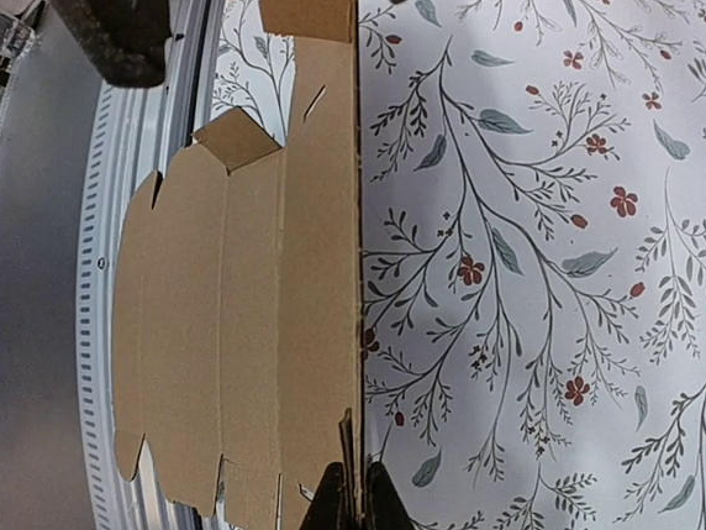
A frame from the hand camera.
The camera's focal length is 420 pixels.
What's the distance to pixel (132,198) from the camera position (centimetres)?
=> about 33.0 cm
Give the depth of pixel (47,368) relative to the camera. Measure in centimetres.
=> about 36.4 cm
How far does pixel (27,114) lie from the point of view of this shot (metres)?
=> about 0.468 m
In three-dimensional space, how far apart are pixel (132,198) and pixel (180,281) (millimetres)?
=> about 104 mm
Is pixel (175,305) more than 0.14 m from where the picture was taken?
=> yes
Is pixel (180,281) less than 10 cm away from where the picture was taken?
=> no
